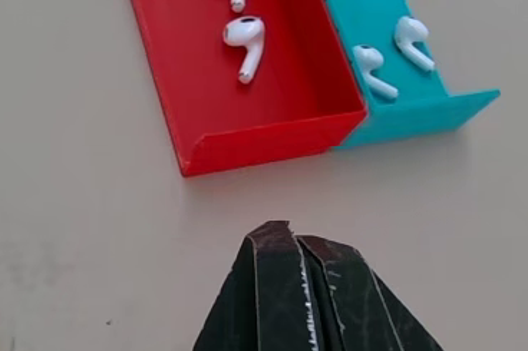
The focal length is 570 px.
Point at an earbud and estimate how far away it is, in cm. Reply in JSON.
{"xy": [244, 32], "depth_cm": 25.0}
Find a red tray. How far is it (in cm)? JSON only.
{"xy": [302, 103], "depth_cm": 25.7}
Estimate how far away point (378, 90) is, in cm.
27.2
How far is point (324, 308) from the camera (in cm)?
7.0
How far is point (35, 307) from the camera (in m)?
0.196
